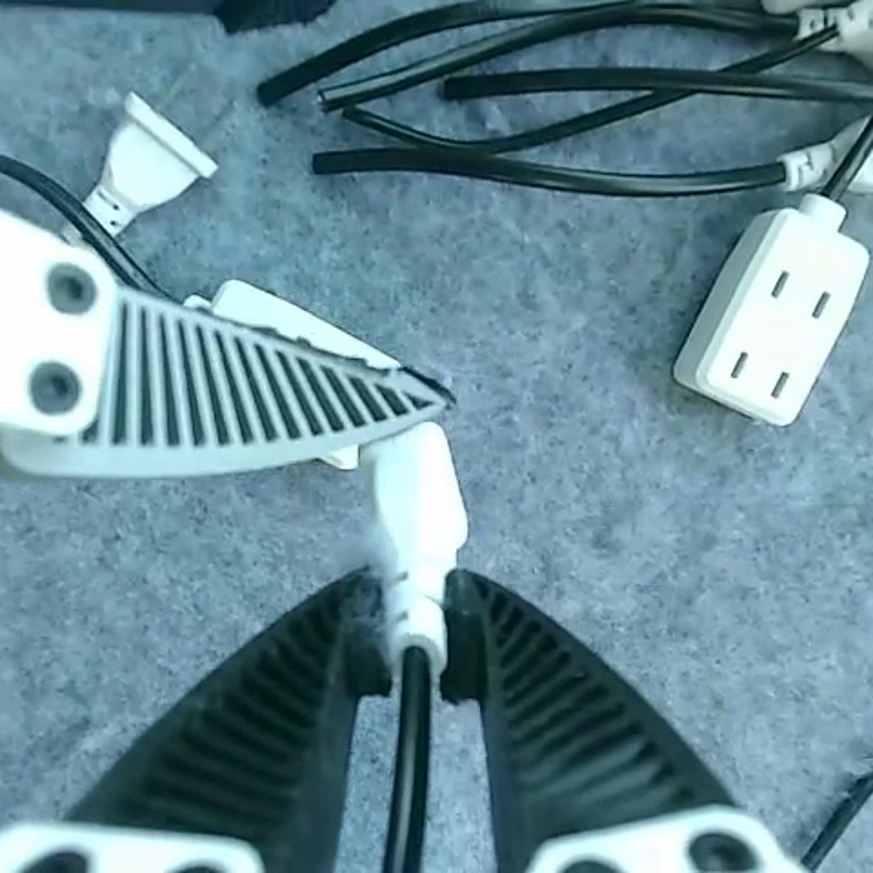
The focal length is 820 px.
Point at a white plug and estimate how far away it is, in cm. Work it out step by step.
Pixel: (155, 162)
Edges: (95, 216), (176, 128)
Size in pixels = sqrt((176 - 95)**2 + (216 - 128)**2) = 120 px
Real size ~ 3.1 cm
Distance from the camera = focal length * real size / size in pixels = 820 * 3.1 / 120 = 21.2 cm
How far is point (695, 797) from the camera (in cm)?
8.5
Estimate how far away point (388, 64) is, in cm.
21.9
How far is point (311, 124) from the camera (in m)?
0.217
